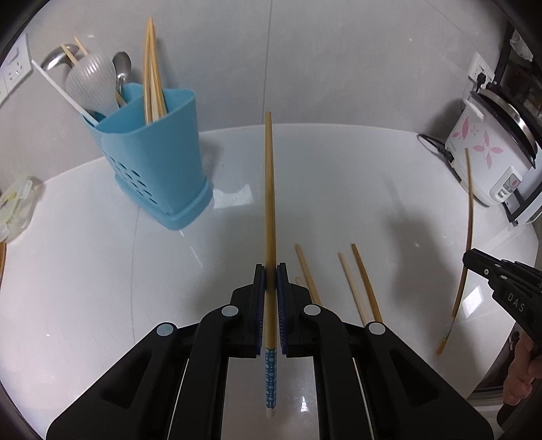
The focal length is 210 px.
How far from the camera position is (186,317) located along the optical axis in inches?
6.97

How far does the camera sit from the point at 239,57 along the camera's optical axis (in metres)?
0.228

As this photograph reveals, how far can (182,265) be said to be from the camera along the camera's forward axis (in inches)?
8.09

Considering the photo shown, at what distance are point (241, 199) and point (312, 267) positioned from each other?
11.7 cm

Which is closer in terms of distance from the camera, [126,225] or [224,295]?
[224,295]

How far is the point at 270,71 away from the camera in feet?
0.848

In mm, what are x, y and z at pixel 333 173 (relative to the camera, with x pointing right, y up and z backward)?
(97, 73, -294)

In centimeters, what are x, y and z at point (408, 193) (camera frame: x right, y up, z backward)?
(23.3, 4.8, -29.0)

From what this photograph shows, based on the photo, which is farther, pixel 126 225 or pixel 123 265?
pixel 126 225

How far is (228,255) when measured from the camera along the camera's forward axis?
8.52 inches

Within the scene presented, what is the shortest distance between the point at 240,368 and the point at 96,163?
0.405m

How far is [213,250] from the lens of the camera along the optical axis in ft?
0.715

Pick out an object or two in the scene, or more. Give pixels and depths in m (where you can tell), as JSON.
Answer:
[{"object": "clear plastic container", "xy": [14, 210]}, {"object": "white counter", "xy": [339, 190], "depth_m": 0.277}, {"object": "blue utensil holder", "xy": [156, 159], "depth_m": 0.146}]

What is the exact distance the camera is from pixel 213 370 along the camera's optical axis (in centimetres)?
4.7

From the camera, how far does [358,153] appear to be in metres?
0.328

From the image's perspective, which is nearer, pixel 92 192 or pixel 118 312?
pixel 118 312

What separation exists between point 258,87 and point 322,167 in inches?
6.39

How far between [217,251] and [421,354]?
0.274 metres
